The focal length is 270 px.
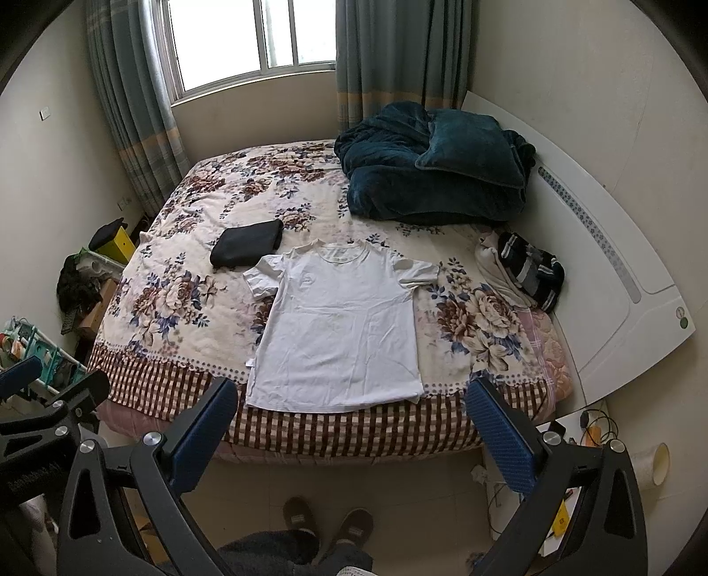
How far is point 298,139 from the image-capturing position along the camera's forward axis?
1814 millimetres

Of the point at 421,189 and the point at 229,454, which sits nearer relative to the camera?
the point at 229,454

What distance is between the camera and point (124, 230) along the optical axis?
153.5 centimetres

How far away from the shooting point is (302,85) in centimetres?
148.3

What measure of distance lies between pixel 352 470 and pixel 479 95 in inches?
85.81

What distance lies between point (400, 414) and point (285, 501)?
2.409 ft

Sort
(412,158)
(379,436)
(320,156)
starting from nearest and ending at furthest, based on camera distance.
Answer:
1. (379,436)
2. (412,158)
3. (320,156)

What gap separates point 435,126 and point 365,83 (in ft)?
2.630

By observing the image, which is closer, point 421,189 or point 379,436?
point 379,436

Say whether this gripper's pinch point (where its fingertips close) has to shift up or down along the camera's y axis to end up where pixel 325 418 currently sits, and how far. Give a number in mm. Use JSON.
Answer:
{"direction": "down", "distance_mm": 281}

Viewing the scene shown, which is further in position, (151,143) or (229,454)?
(151,143)

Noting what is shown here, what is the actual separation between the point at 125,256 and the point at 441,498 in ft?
8.246

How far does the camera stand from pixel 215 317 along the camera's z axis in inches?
35.07

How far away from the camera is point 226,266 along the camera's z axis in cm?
100.3

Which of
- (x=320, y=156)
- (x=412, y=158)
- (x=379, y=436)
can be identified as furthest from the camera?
(x=320, y=156)

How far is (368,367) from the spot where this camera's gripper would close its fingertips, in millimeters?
688

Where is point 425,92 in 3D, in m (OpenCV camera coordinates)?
(0.486, -1.402, 1.431)

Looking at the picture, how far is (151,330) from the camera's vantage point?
2.769ft

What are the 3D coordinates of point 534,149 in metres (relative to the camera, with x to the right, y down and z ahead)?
(0.803, -0.670, 0.895)

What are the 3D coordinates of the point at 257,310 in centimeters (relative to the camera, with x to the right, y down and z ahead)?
(-32.5, 2.9, 91.1)

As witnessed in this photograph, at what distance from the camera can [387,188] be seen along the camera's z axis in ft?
3.451

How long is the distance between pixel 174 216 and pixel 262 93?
1.107 m

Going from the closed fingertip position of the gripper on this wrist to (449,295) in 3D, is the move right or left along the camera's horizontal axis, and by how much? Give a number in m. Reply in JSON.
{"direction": "right", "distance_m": 0.340}

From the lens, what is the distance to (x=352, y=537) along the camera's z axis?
32.22 inches

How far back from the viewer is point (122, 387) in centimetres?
69.5

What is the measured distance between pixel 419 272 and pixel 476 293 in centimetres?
22.5

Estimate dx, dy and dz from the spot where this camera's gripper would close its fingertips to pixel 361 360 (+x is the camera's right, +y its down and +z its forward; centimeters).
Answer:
(2.5, 13.6, 68.1)
